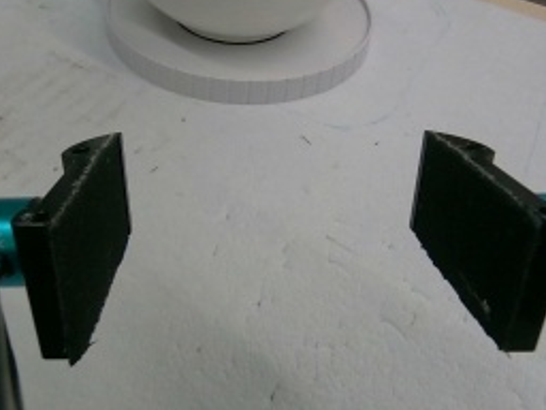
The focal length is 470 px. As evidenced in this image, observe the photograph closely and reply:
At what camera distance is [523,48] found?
1.030ft

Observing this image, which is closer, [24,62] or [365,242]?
[365,242]

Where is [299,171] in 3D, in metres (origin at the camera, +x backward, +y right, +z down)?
(-0.219, 0.012, -0.016)

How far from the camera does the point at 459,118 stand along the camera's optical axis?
0.258 meters

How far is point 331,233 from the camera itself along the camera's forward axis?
198 millimetres

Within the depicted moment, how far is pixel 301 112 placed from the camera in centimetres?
24.7

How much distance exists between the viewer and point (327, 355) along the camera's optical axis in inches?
6.49

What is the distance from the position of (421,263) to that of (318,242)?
42 mm

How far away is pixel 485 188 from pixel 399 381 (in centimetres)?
9.7

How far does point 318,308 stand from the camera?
0.176 metres

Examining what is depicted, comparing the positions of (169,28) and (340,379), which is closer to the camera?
(340,379)

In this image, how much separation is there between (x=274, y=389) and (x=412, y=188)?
0.114 meters

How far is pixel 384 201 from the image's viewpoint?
0.214m

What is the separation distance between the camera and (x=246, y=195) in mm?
206

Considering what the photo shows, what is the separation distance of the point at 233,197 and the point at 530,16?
280mm

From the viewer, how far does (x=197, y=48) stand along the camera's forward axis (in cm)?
25.3

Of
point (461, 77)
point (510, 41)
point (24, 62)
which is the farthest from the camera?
point (510, 41)

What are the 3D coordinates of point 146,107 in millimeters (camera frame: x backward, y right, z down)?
(-236, -66, -51)

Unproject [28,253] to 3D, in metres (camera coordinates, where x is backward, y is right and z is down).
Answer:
(-0.072, -0.039, 0.008)

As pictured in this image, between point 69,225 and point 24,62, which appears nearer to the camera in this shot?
point 69,225

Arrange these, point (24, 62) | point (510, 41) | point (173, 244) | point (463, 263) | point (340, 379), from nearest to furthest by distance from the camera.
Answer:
point (463, 263) < point (340, 379) < point (173, 244) < point (24, 62) < point (510, 41)

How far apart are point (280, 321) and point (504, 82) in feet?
0.696

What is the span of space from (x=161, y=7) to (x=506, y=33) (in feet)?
0.770
